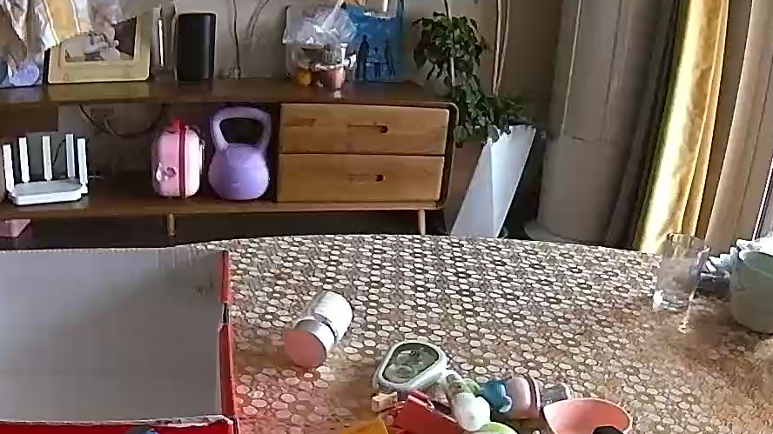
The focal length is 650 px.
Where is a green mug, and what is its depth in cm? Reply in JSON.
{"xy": [763, 290], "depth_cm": 63.7}
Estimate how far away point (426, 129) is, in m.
1.86
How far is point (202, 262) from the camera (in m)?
0.48
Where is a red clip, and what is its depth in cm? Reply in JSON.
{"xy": [422, 420], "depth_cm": 43.8}
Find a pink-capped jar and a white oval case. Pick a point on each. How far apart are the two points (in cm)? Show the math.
Pink-capped jar: at (318, 327), depth: about 53.0 cm
White oval case: at (408, 364), depth: about 53.2 cm
Offset in the image plane: about 8.0 cm
Depth offset = 53.2 - 53.0 = 0.2 cm
Straight-line distance = sqrt(offset in the image plane^2 + depth offset^2) = sqrt(8.0^2 + 0.2^2) = 8.0 cm
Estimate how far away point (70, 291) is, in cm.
46.4
